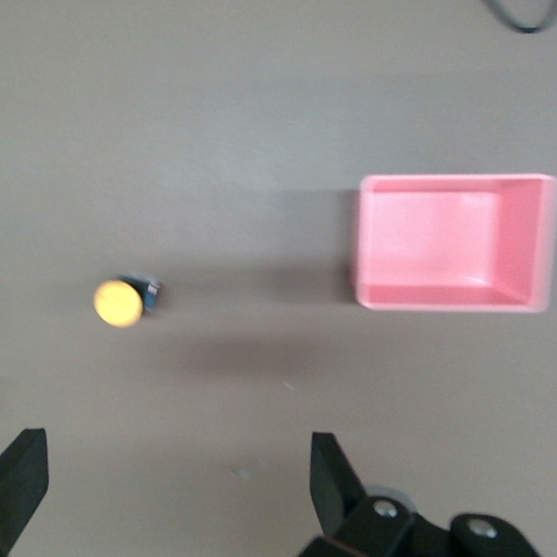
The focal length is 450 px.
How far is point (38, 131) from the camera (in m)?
0.451
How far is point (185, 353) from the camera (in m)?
0.469
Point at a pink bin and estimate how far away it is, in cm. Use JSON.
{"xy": [458, 243], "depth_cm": 42.7}
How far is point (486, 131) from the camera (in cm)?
41.2
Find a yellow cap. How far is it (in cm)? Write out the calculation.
Pixel: (118, 304)
Endpoints: (118, 280), (118, 326)
Size in the image = 326 - 280 = 46 px
True size ≈ 3.9 cm
Depth = focal length · true size / size in the image = 450 · 3.9 / 46 = 38.2 cm
